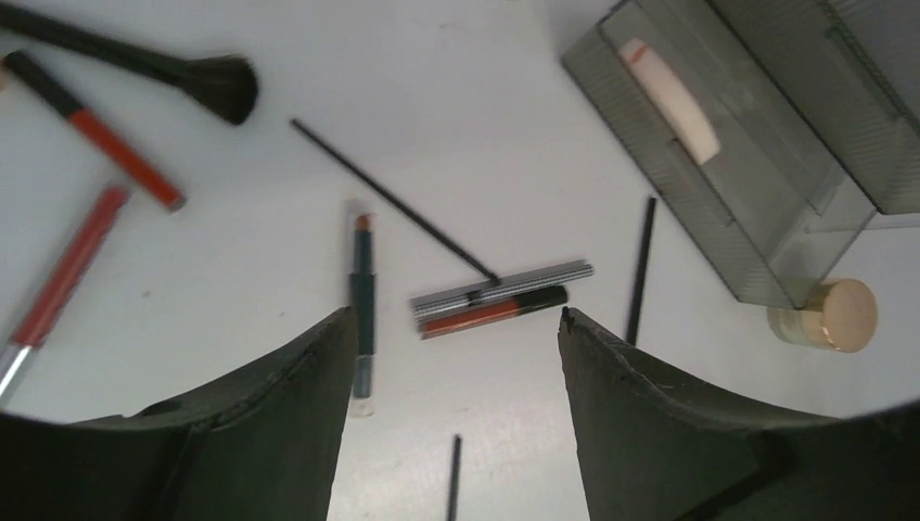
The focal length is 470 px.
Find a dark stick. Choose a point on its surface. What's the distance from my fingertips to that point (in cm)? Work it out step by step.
Where the fingertips would meet: pixel (457, 317), depth ~ 14.9 cm
Dark stick: pixel (298, 125), depth ~ 28.0 cm
Forward = object depth - fingertip depth = 28.0 - 14.9 = 13.1 cm
Right of the fingertips ~ -9.7 cm
Down from the fingertips ~ -10.0 cm
Total distance = sqrt(forward**2 + right**2 + down**2) = sqrt(13.1**2 + (-9.7)**2 + (-10.0)**2) = 19.1 cm
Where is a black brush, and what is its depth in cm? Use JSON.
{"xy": [218, 80], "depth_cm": 25.4}
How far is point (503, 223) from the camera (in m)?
0.316
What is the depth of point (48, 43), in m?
0.240
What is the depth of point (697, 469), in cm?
6.2
